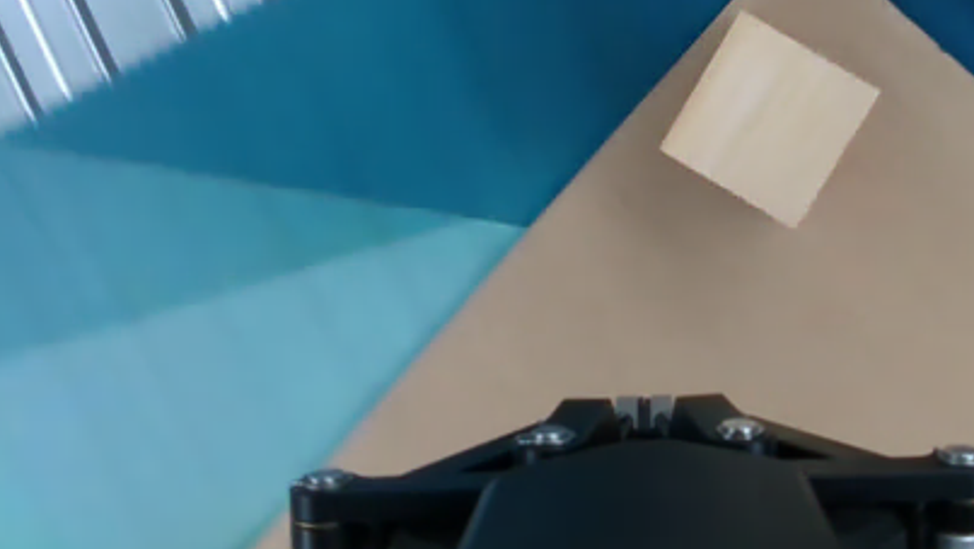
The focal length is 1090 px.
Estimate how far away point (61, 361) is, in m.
0.49
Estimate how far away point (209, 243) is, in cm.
48.5
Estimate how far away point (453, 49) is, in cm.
47.1
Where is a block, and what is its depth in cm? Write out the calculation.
Location: (774, 112)
Edge pixels: (729, 189), (811, 49)
Size in pixels = √((811 − 729)² + (189 − 49)²) = 162 px
True size ≈ 6.0 cm
Depth = focal length × true size / size in pixels = 1090 × 6.0 / 162 = 40.4 cm
